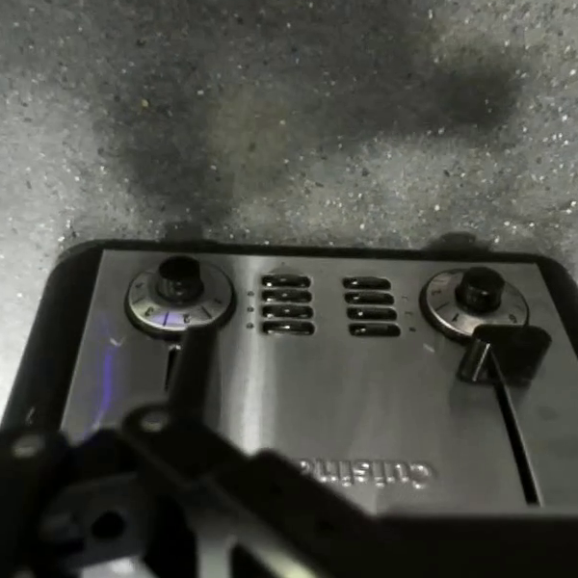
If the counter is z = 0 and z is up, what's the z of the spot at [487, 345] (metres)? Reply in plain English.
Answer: The spot at [487, 345] is 0.092 metres above the counter.
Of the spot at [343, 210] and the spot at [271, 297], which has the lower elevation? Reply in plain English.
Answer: Of the spot at [343, 210] and the spot at [271, 297], the spot at [343, 210] is lower.
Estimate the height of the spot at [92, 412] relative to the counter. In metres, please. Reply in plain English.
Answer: The spot at [92, 412] is 0.112 metres above the counter.
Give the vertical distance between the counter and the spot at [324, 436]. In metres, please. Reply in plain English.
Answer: Measured up from the counter, the spot at [324, 436] is at 0.123 metres.
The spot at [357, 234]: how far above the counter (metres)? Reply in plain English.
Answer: The spot at [357, 234] is 0.000 metres above the counter.
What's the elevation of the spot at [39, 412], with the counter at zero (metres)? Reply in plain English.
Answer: The spot at [39, 412] is 0.111 metres above the counter.
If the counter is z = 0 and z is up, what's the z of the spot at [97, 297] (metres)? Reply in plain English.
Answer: Relative to the counter, the height of the spot at [97, 297] is 0.049 metres.
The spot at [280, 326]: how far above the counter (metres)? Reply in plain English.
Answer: The spot at [280, 326] is 0.063 metres above the counter.
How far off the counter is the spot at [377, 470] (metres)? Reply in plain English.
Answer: Relative to the counter, the height of the spot at [377, 470] is 0.137 metres.
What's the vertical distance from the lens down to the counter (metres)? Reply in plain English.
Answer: The camera is 0.279 metres above the counter.
